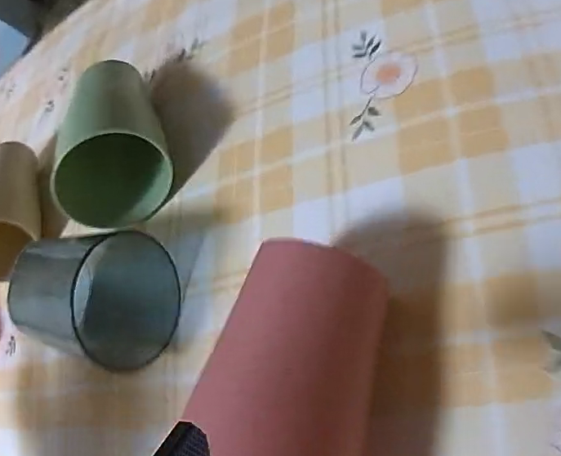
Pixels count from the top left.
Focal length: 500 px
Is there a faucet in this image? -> Nope
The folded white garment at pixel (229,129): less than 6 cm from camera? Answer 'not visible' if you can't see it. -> not visible
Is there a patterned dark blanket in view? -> Nope
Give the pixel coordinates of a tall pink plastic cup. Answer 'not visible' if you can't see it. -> (285,400)
